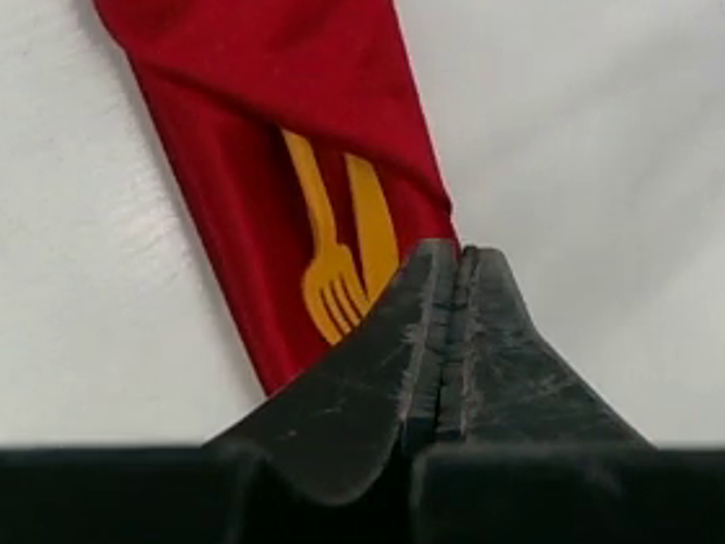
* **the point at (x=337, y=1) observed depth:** 31 centimetres.
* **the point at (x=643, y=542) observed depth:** 3 centimetres.
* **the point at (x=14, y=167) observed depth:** 30 centimetres.
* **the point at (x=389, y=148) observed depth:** 33 centimetres.
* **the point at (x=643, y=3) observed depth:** 40 centimetres.
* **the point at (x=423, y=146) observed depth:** 34 centimetres.
